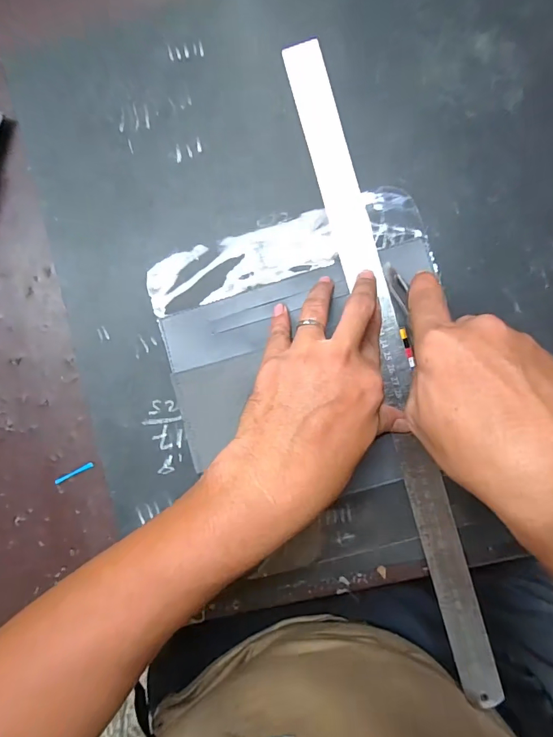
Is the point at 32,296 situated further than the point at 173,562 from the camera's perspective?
Yes

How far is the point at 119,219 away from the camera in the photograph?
34.8 centimetres

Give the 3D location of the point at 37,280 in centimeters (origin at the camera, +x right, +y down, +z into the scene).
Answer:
(-19.9, -7.4, 35.6)

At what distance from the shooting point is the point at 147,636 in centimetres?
23.2

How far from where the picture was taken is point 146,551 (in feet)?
0.787

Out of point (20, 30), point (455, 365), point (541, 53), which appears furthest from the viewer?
point (20, 30)

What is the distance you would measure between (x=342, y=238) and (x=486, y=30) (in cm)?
18.8

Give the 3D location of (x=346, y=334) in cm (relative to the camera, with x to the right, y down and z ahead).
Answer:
(4.4, -2.2, 26.9)

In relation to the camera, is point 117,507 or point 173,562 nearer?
point 173,562

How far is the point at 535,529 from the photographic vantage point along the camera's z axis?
18.6 cm

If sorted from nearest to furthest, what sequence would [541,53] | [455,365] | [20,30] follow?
[455,365] → [541,53] → [20,30]

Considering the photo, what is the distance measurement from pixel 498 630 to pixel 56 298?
20.46 inches

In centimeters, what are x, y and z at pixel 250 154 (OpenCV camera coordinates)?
(-2.1, -17.0, 33.9)

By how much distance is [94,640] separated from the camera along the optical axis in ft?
0.762

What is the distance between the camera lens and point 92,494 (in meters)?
0.359

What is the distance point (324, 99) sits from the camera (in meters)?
0.332

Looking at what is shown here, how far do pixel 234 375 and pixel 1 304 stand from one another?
0.675 feet

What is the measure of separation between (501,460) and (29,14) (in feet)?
1.589

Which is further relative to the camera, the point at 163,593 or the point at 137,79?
the point at 137,79

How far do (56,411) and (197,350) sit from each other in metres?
0.133

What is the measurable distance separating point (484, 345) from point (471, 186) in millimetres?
169

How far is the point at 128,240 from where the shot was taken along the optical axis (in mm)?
348

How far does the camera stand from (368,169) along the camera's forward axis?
0.331 metres
